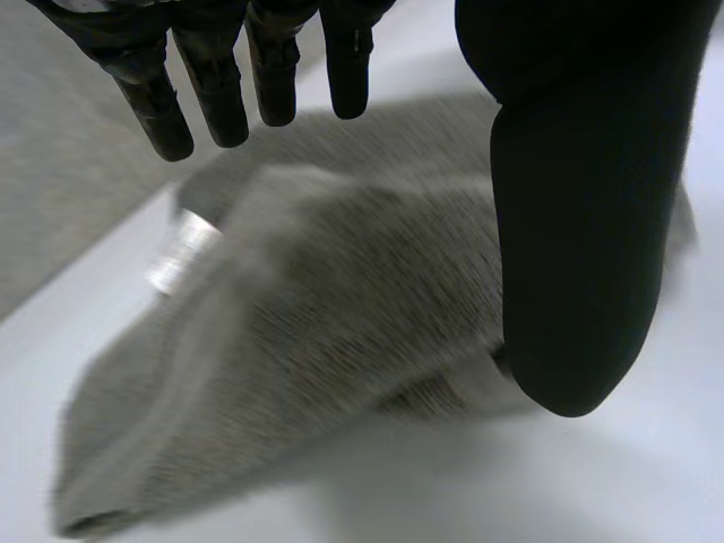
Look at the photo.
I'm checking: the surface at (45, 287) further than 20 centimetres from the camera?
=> yep
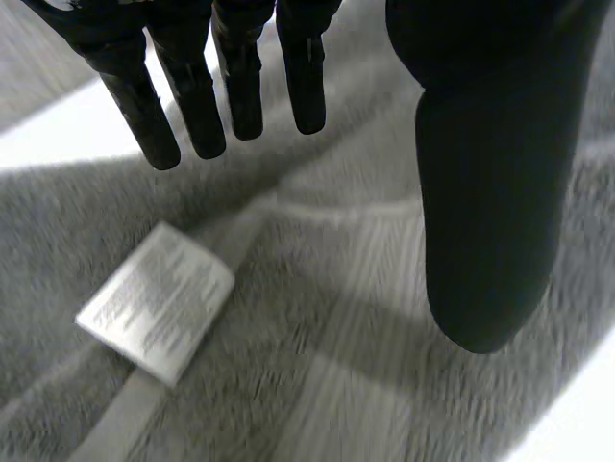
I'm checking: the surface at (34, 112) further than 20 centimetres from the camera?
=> yep
